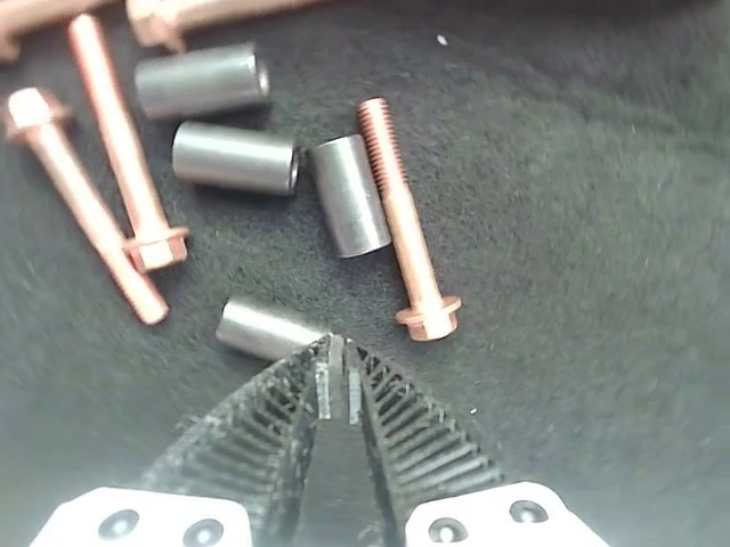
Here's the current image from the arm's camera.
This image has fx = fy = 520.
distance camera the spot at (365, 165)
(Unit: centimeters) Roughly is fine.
Approximately 16 centimeters.
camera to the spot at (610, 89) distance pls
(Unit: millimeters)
Approximately 162 millimeters.
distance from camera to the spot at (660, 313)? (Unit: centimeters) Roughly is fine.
Approximately 17 centimeters.
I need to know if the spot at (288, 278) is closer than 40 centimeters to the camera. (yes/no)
Yes.
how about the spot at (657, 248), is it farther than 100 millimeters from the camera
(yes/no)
Yes.
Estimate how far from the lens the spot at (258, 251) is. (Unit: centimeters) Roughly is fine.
Approximately 17 centimeters.
